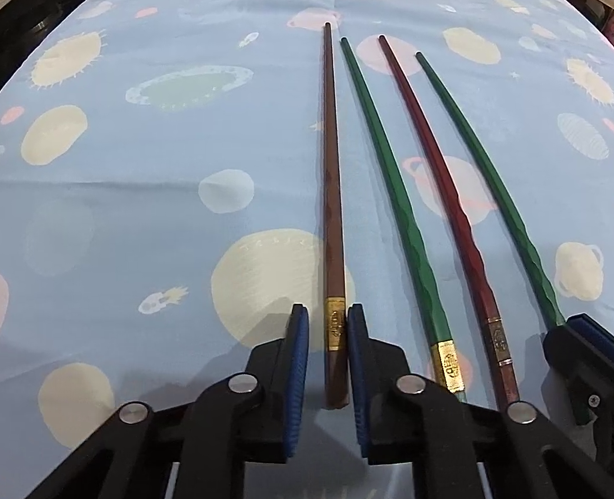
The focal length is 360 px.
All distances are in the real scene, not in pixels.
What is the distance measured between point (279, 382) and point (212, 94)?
0.16 meters

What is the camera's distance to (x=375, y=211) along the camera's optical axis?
15.5 cm

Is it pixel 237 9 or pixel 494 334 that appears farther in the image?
pixel 237 9

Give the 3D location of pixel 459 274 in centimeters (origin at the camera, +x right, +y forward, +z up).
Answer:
(6.4, 14.3, -1.1)

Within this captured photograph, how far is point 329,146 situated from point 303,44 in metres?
0.10

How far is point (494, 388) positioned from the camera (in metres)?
0.12

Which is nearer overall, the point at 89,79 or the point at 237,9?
the point at 89,79

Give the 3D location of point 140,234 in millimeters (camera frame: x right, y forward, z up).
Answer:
(-71, 143, 5)

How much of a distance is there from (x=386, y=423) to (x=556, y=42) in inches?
15.80

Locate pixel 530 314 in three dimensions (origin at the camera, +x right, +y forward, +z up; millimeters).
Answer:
(97, 135, -31)

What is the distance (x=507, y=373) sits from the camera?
121mm

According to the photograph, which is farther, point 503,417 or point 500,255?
point 500,255

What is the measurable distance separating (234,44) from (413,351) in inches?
8.28

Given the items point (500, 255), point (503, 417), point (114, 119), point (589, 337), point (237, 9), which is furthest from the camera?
point (237, 9)

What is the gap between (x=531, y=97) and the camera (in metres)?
0.21

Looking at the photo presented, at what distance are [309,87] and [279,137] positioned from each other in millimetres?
44

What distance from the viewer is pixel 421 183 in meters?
0.16

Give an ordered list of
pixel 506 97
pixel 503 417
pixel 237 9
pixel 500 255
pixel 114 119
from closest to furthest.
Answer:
pixel 503 417, pixel 500 255, pixel 114 119, pixel 506 97, pixel 237 9

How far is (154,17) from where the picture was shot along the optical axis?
8.89 inches

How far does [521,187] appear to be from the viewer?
16.8 cm

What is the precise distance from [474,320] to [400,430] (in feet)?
0.27

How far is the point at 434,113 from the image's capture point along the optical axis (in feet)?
0.62

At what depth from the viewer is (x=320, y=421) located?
114mm
